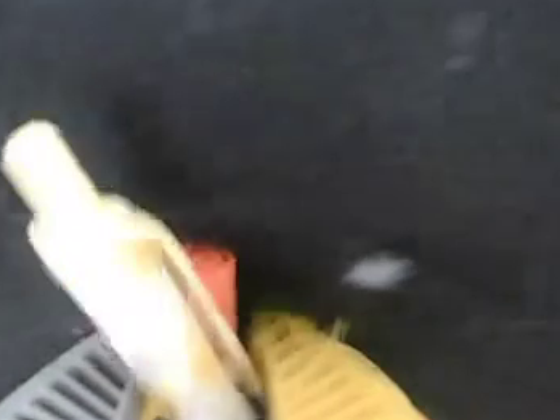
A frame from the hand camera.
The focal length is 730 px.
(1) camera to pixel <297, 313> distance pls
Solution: 123 mm
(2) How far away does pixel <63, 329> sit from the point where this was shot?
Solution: 130 mm
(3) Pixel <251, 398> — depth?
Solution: 120 mm
